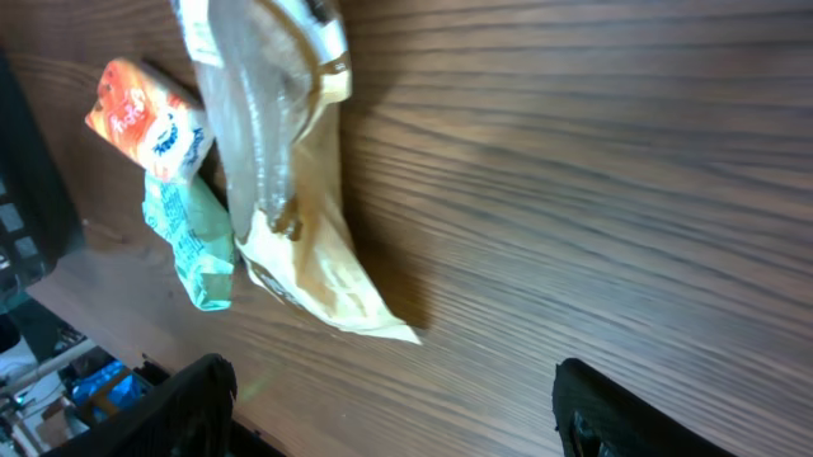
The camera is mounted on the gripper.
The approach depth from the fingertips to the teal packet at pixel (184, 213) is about 0.165 m.
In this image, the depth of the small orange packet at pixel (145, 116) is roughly 0.244 m.
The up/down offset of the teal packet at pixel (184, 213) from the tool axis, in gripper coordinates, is 0.029 m down.
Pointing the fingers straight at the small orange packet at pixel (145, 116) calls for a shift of 0.155 m to the left and 0.030 m up.
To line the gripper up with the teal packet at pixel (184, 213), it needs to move 0.138 m to the left.
